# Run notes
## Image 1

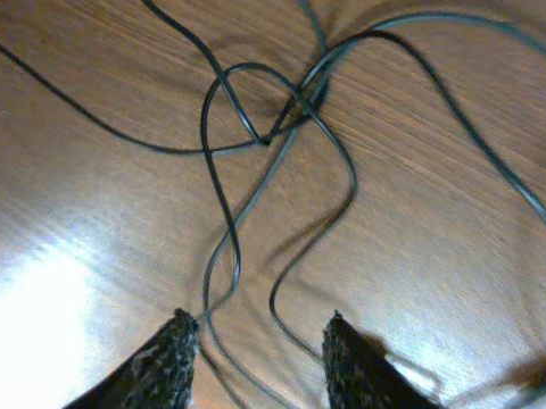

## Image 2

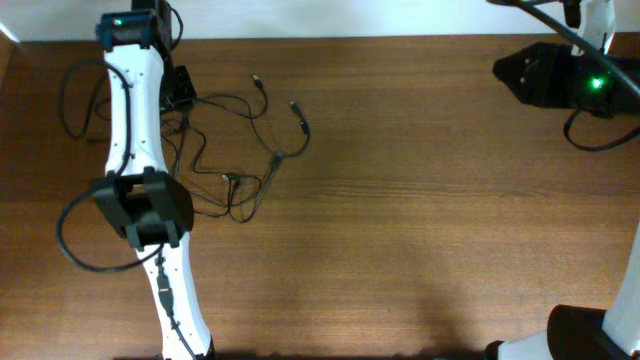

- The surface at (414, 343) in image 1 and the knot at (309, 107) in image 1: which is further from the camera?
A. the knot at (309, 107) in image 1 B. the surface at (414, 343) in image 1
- B
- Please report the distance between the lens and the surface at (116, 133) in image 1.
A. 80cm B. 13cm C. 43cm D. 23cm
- D
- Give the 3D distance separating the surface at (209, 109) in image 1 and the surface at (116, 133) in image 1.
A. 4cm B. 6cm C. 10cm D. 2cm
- B
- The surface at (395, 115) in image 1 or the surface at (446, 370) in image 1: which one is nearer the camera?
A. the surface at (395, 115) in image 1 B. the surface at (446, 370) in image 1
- A
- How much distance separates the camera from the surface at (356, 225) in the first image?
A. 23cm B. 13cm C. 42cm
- A
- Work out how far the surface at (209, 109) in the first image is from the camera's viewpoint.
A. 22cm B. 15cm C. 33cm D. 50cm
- A
